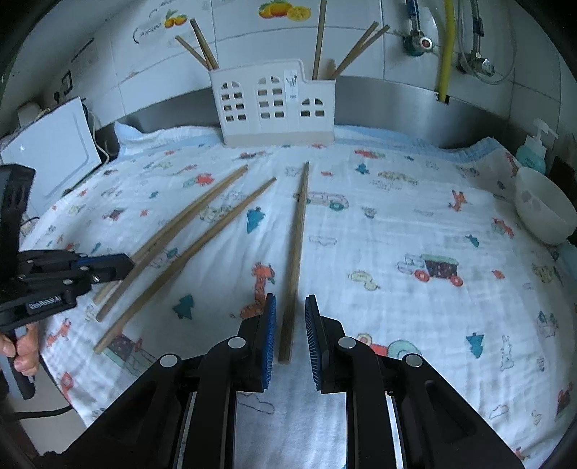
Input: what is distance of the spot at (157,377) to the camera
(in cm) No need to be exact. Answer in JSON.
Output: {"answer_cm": 5}
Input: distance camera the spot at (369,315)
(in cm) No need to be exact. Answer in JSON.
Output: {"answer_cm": 12}
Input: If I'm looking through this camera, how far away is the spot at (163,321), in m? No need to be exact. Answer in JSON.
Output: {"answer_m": 0.13}
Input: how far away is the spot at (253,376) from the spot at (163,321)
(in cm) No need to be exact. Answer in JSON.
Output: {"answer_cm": 10}
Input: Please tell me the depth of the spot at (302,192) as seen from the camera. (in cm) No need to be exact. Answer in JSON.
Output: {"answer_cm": 22}
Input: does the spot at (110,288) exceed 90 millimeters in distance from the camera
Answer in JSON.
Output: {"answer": true}
